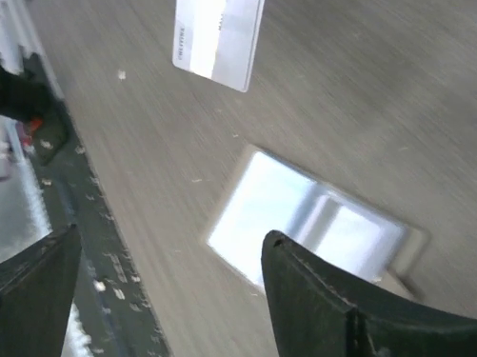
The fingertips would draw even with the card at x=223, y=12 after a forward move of 12 centimeters.
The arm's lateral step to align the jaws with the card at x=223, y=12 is 3 centimeters right.
